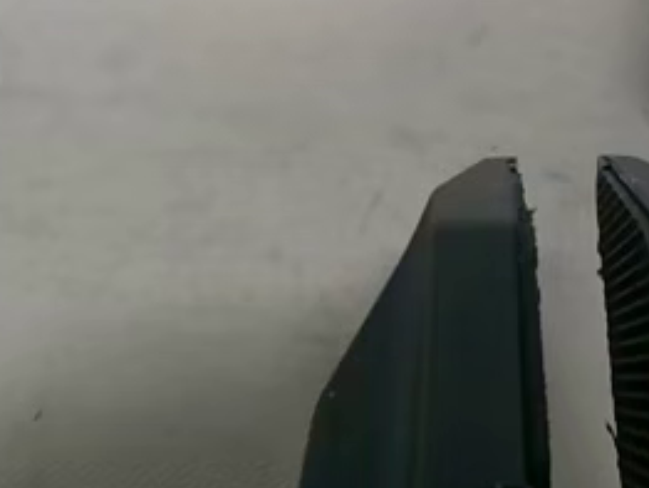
What distance is the surface at <459, 85> from the camera at in millimeters? A rough figure will do.
Roughly 164 millimeters.

What distance is the surface at <169, 315> from the camera at in millimeters? A rough figure will do.
Roughly 126 millimeters.

What distance is the surface at <417, 60> from the camera at in millimeters? A rough figure will do.
Roughly 169 millimeters.

What distance is the surface at <80, 204> from the camera at in millimeters? A rough figure will do.
Roughly 138 millimeters.

What distance is the surface at <570, 33> from the camera at in millimeters? A rough figure will do.
Roughly 180 millimeters.

What distance is the surface at <87, 196> from the camera at in millimeters? A rough figure will do.
Roughly 139 millimeters.

Estimate, in the real 3D scene, the distance from the surface at <570, 33> to the surface at <417, 60>. (in millimeters) A rough figure will do.
Roughly 34 millimeters.

Can you tell how far the surface at <543, 154> is from the camera in millimeters? A rough figure will do.
Roughly 153 millimeters.

